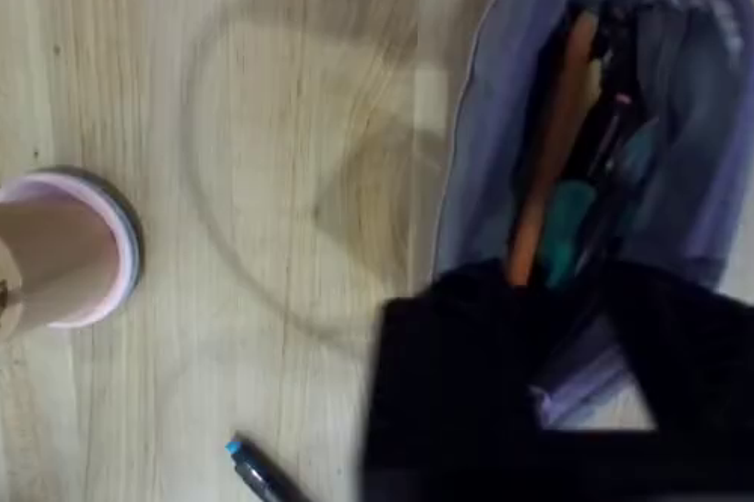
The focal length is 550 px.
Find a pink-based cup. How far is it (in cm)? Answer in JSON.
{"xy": [53, 246], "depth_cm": 23.8}
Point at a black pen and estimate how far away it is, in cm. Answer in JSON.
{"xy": [611, 103], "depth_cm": 23.0}
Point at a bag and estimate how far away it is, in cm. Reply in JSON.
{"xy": [709, 125], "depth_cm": 18.3}
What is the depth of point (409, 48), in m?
0.263
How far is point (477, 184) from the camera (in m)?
0.223
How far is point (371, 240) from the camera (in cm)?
28.2
